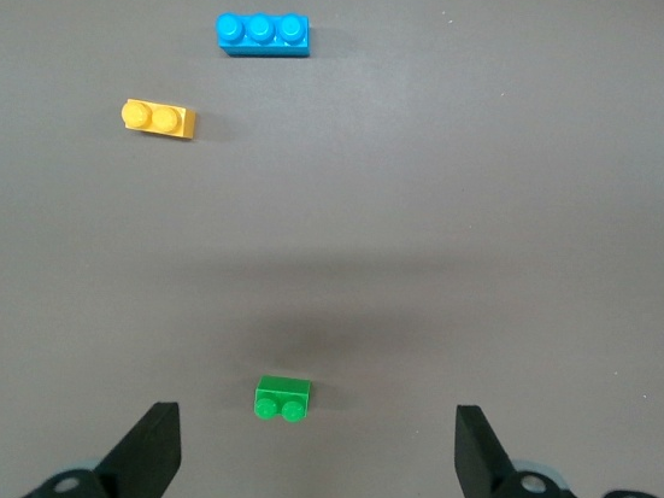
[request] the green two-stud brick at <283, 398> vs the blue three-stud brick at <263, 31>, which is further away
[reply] green two-stud brick
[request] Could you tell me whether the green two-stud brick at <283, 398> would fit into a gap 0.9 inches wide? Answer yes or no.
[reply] No
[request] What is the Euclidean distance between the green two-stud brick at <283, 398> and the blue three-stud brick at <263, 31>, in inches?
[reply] 16.2
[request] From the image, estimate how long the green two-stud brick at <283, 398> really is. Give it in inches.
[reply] 2.6
